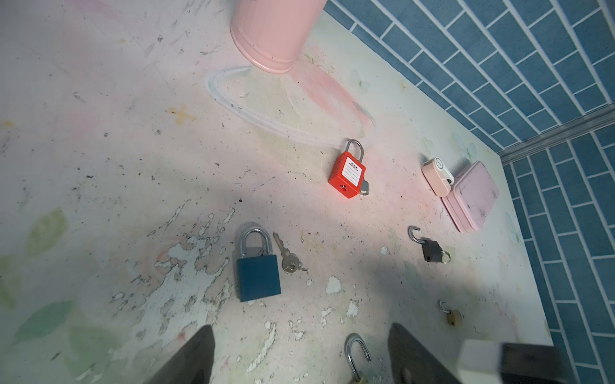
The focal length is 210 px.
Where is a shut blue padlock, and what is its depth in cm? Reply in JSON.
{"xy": [258, 276], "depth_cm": 19.4}
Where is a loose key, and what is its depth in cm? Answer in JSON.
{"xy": [287, 258], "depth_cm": 22.6}
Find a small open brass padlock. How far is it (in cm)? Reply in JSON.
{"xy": [452, 315], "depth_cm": 32.2}
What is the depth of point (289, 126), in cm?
28.0
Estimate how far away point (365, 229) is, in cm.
29.5
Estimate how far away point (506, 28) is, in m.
0.42
